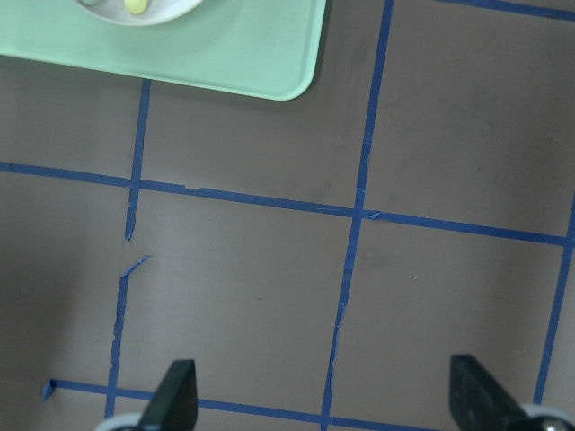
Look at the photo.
<question>Using depth, how far is the spot at [20, 393] from the spot at [239, 258]? (Unit: cm) Answer in a sentence.</question>
<answer>It's about 29.6 cm.</answer>
<question>Using depth, how far is the spot at [138, 219] from the spot at [320, 114]? (Unit: cm) Answer in a sentence.</question>
<answer>It's about 22.7 cm.</answer>
<question>Using depth, how far is the spot at [561, 395] from the spot at [404, 263]? (Unit: cm) Answer in a sentence.</question>
<answer>It's about 24.0 cm.</answer>
<question>Need depth of the spot at [20, 393] from the camera. (Unit: cm) Tell me briefly.</question>
<answer>Depth: 47.1 cm.</answer>
<question>The spot at [138, 219] — depth? (Unit: cm) Tell me briefly.</question>
<answer>About 45.5 cm.</answer>
